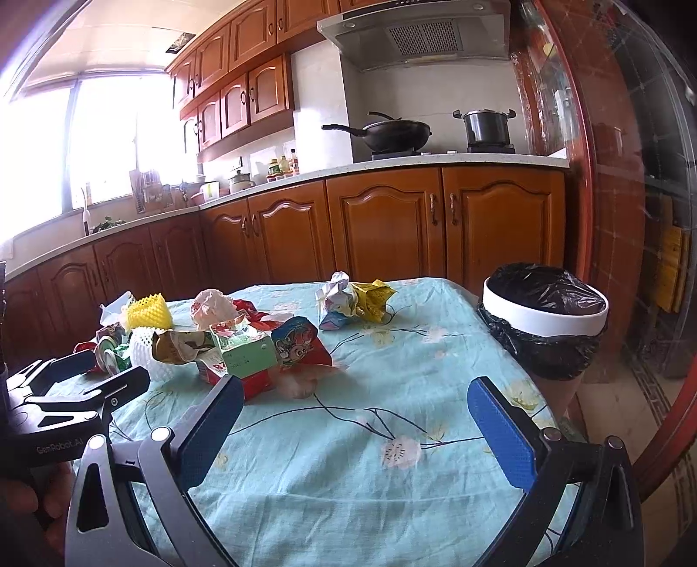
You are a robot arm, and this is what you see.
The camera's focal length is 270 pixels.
Operator: Compute the depth of the surface at column 352, row 385 in camera coordinates. I need it in cm.
Robot: 24.8
Operator: Depth comparison between the surface at column 125, row 275 and the surface at column 280, row 516: which is farther?
Robot: surface at column 125, row 275
Operator: Would you say the surface at column 316, row 104 is behind the surface at column 412, row 241, depth-wise, from the camera's view? Yes or no?
Robot: Yes.
Operator: What distance is the surface at column 244, row 235 from the camera at? I need it in cm.
Robot: 128.3
Operator: I'd like the distance from the camera to the surface at column 338, row 77. I need it in cm.
Robot: 104.6
